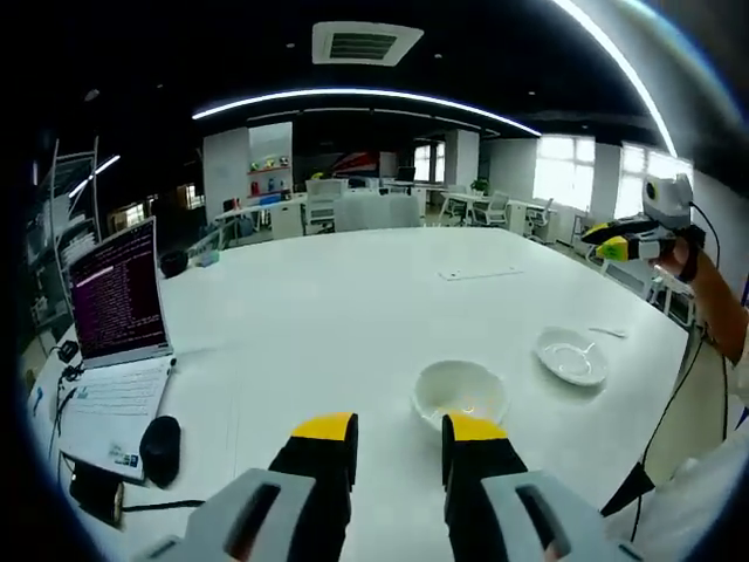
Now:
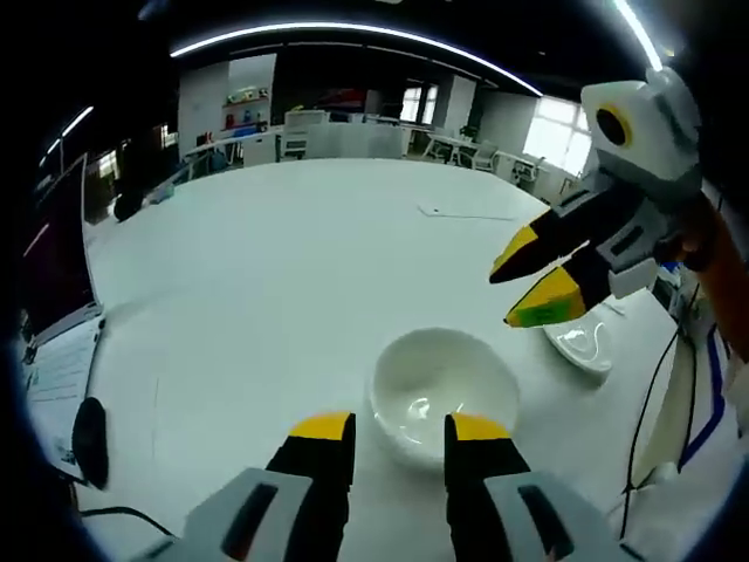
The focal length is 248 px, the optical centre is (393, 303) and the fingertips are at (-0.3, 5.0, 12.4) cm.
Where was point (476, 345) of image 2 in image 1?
[481, 370]
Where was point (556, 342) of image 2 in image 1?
[547, 363]
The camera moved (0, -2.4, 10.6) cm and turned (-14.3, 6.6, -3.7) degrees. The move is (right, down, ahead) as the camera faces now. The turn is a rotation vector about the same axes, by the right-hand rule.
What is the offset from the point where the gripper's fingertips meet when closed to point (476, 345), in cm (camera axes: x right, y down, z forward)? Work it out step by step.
Same point in image 1: (481, 370)
Lens distortion: too large to triangulate
Depth by eye ≈ 17.1 cm
Right of the camera ≈ 6.1 cm
Down from the camera ≈ 3.1 cm
From the fingertips = (right, down, depth) - fingertips = (6.1, 3.1, 17.1) - (-0.3, 5.0, 12.4) = (6.4, -1.9, 4.7) cm
Between the fingers? no
